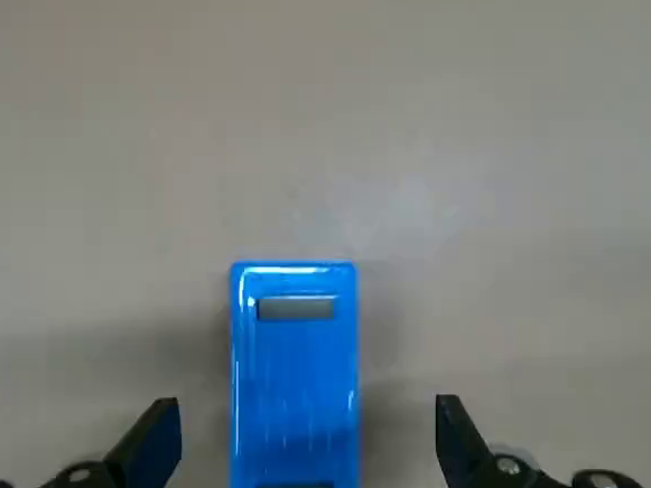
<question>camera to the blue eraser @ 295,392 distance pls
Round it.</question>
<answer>17 centimetres</answer>
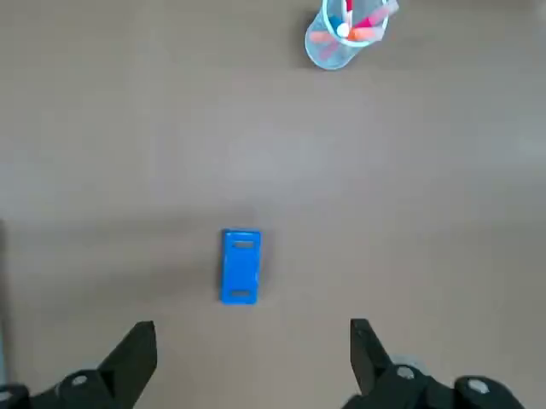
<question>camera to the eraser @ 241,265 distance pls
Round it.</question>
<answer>47 centimetres</answer>
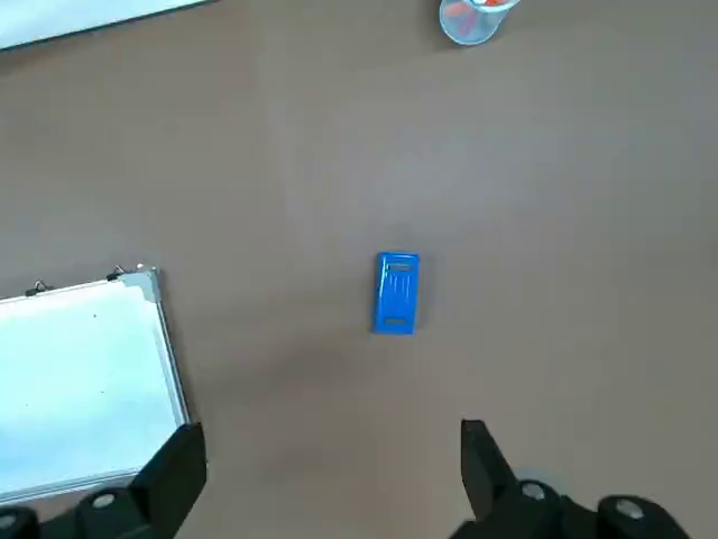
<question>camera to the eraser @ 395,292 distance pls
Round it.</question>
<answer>57 centimetres</answer>
